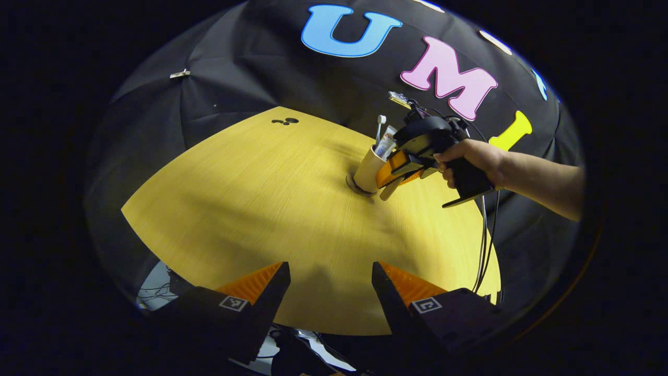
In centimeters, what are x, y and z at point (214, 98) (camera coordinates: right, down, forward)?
(-47.4, -41.9, 43.0)

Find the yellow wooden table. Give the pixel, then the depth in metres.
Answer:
[250,198], 0.269 metres

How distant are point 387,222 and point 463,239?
0.326 metres

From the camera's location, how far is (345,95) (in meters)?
0.538

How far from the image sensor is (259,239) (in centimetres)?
22.3

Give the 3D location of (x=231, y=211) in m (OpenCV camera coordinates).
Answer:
(-0.169, 0.036, 0.237)

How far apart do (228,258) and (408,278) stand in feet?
0.730

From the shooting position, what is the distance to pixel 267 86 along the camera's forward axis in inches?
20.36

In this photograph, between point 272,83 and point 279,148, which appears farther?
point 272,83

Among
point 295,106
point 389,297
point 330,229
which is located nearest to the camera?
point 389,297

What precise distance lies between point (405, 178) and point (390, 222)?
4.57 inches

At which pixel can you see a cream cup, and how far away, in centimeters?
[367, 171], 34.6 centimeters

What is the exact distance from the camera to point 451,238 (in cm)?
38.1

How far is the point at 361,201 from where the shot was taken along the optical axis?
0.363 metres

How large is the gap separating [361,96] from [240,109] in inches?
19.70

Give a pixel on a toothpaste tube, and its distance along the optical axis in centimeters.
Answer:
[387, 146], 30.7 centimeters

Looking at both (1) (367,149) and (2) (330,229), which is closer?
(2) (330,229)

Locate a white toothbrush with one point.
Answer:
[380,122]

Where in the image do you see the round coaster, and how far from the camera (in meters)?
(354, 186), 0.381 meters

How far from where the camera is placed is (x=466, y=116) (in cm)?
44.2

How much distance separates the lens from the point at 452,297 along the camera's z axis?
6.2cm

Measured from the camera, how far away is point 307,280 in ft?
0.665
